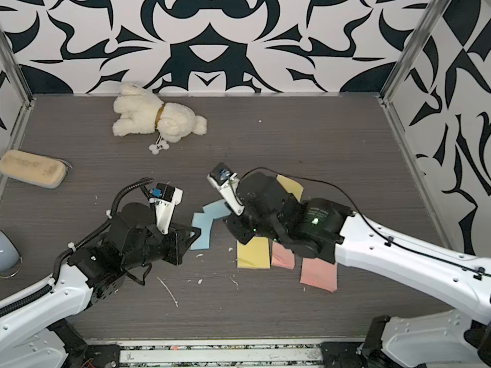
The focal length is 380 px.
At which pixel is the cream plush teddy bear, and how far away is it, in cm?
(136, 108), 105.4 cm
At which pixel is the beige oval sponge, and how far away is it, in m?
(25, 166), 0.997 m
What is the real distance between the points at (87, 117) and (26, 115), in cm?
18.9
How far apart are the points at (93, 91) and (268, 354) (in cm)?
89.0
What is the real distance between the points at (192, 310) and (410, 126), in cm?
84.8
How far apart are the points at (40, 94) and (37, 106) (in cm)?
7.2
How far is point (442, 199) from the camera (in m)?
1.037
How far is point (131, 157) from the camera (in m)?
1.081
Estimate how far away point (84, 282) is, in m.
0.569
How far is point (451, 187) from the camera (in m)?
0.968
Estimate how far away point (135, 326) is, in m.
0.808
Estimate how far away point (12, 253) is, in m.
0.828
